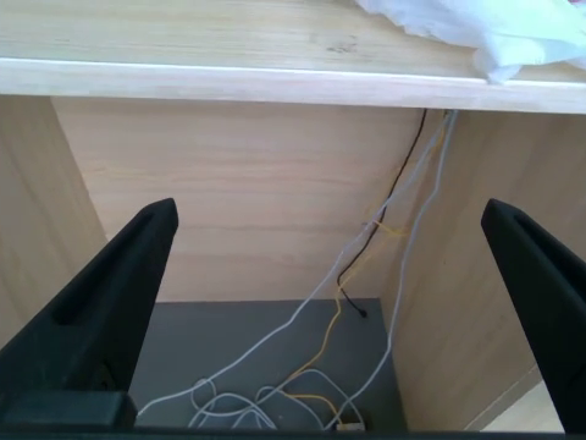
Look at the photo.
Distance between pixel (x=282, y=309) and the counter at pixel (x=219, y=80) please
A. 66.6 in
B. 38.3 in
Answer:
B.
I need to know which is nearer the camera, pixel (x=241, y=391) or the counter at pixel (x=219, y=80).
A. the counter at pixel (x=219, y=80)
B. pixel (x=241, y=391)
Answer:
A.
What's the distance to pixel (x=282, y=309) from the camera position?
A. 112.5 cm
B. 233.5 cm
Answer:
A.
